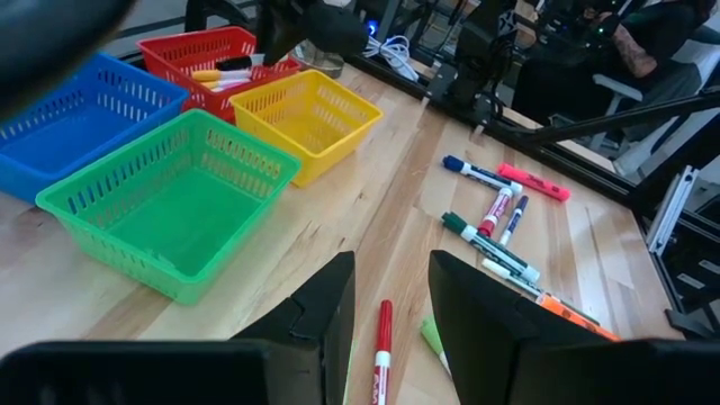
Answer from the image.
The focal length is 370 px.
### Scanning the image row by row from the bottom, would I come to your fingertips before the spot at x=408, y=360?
No.

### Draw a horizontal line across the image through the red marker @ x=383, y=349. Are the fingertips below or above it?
In the image, the fingertips are above the red marker @ x=383, y=349.

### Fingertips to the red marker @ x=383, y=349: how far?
Close to 7.6 inches.

